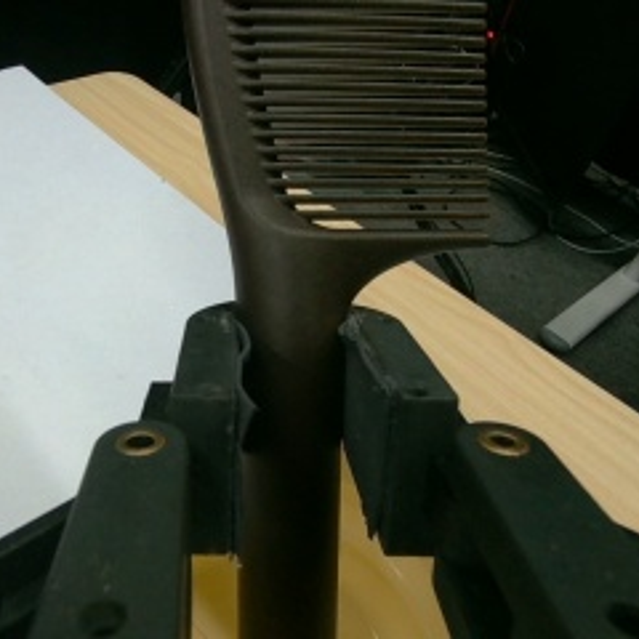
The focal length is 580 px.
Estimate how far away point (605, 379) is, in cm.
119.0
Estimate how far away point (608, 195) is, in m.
1.671
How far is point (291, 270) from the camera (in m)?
0.091
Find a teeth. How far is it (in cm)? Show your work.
Location: (360, 70)
Opposite edges: (251, 111), (483, 111)
Apparent span = 483 - 251 = 232 px
True span: about 3.7 cm
Distance from the camera = focal length * true span / apparent span = 580 * 3.7 / 232 = 9.2 cm
